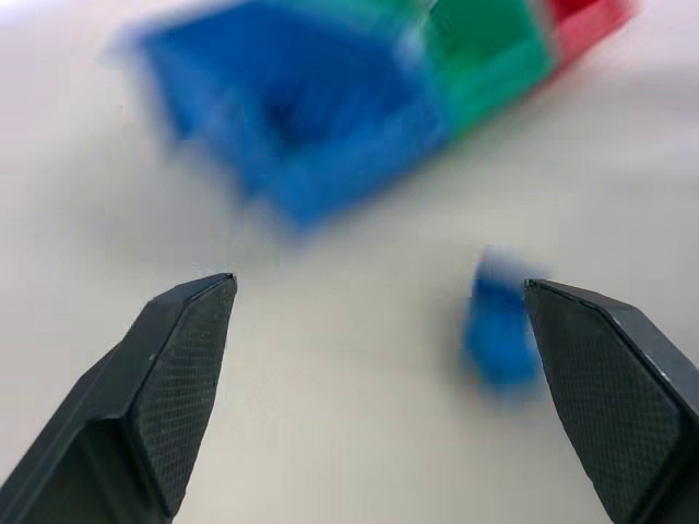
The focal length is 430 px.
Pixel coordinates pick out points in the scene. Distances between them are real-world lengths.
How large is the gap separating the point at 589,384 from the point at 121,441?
7.5 cm

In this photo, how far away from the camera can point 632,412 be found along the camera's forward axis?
6.5 centimetres

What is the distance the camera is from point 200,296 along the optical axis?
81 mm

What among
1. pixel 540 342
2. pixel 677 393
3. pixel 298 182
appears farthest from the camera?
pixel 298 182

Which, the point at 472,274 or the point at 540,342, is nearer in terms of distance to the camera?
the point at 540,342

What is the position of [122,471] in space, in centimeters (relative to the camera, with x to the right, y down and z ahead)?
(-3.2, 2.9, 6.0)

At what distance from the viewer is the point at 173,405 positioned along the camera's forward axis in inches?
2.67

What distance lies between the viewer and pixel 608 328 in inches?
2.80

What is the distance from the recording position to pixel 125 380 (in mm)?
61

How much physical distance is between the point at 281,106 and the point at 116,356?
285mm

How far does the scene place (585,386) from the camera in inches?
3.01

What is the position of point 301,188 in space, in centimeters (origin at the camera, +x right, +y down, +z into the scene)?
(-2.3, -3.7, 21.4)

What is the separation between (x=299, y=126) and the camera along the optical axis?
30.3cm

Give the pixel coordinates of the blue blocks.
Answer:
(501,329)

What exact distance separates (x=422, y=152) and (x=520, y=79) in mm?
105

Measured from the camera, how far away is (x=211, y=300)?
86 millimetres

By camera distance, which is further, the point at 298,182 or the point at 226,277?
the point at 298,182
